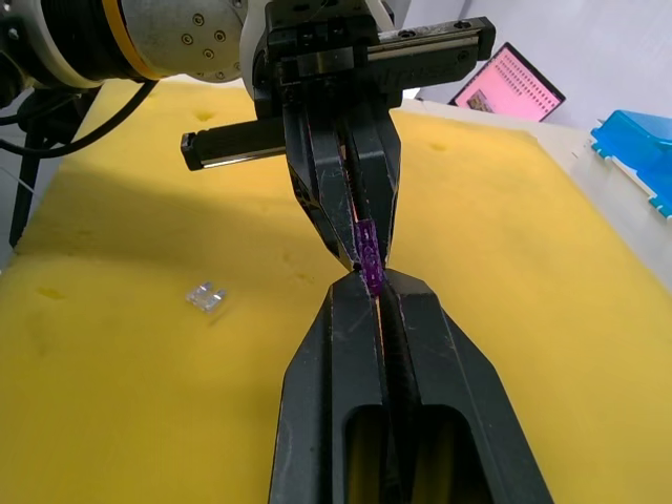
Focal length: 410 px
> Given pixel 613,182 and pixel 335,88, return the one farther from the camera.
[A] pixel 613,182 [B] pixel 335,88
A
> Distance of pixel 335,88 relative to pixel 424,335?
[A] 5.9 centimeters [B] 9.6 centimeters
B
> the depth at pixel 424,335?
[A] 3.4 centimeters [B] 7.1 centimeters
B
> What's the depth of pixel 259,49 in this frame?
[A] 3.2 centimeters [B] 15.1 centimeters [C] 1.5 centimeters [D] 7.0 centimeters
B
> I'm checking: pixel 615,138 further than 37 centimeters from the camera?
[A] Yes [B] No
A
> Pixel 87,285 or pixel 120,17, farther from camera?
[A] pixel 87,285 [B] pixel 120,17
A
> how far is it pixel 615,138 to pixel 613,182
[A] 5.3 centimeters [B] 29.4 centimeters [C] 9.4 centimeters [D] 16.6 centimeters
A
